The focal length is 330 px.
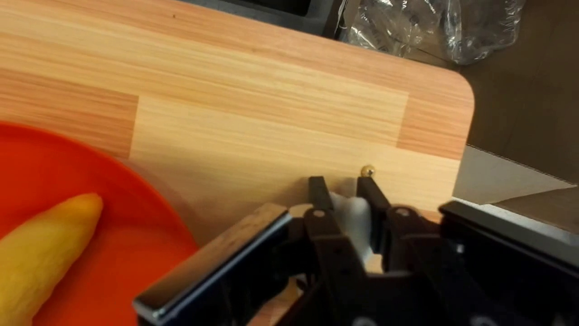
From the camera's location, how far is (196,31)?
6.08 inches

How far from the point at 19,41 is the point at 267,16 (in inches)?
24.37

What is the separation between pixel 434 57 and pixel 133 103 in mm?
731

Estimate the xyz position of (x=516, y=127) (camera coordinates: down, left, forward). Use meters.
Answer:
(-0.062, -0.382, 0.558)

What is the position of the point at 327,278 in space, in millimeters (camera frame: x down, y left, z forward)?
(29, -10, 86)

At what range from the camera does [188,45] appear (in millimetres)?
155

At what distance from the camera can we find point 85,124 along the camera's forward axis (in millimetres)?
152

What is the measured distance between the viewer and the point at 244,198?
0.552 ft

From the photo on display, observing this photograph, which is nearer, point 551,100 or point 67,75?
point 67,75

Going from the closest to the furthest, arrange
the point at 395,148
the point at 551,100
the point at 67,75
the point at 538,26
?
the point at 67,75 < the point at 395,148 < the point at 551,100 < the point at 538,26

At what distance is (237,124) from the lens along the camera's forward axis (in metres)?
0.163

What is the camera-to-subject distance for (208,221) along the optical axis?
0.551 feet

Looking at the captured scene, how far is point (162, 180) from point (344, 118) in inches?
3.77

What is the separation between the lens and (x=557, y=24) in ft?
1.797

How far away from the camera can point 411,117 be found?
174 mm

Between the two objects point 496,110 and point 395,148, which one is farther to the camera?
point 496,110

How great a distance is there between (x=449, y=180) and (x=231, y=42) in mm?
135

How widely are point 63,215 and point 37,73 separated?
6.3 centimetres

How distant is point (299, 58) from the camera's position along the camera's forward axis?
0.535 feet

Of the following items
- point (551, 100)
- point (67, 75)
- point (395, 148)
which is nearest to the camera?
point (67, 75)

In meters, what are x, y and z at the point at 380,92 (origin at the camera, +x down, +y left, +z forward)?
(-0.037, -0.046, 0.170)

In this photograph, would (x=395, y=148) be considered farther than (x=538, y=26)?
No

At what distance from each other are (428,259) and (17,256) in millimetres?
150
